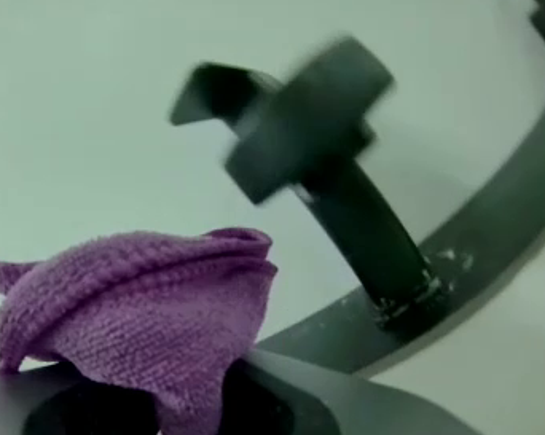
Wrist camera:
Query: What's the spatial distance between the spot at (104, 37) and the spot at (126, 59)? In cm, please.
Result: 6.2 cm
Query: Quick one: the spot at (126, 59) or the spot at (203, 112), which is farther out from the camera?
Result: The spot at (126, 59), by depth.
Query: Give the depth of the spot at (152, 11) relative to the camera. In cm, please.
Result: Approximately 20.8 cm.
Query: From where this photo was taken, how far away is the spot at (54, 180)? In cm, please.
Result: 25.2 cm from the camera.
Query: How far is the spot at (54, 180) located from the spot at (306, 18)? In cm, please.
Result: Best guess: 37.9 cm.
